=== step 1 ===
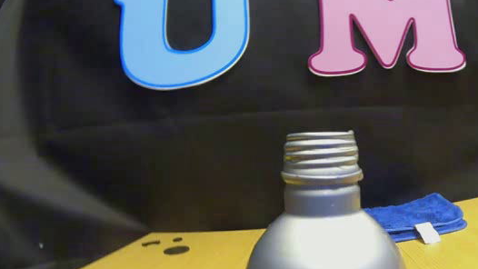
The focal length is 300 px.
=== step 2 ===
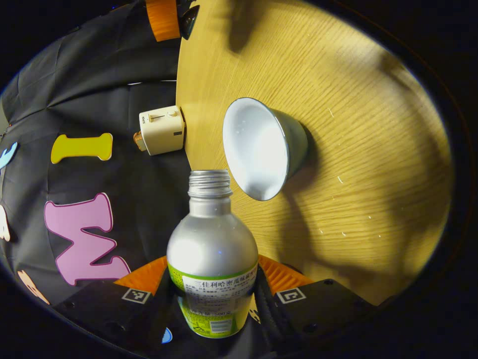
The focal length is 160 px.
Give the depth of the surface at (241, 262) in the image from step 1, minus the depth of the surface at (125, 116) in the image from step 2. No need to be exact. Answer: -152 millimeters
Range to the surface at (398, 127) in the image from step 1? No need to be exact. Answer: 532 millimeters
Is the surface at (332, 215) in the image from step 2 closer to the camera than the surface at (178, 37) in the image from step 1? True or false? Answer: True
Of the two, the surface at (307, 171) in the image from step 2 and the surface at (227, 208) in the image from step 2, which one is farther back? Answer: The surface at (307, 171) in the image from step 2
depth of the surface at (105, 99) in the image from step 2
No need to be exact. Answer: 520 millimeters
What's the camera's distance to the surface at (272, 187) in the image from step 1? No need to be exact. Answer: 592 millimeters
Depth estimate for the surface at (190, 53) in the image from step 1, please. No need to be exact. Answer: 554 millimeters
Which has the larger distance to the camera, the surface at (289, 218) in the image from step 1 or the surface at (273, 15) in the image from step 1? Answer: The surface at (273, 15) in the image from step 1
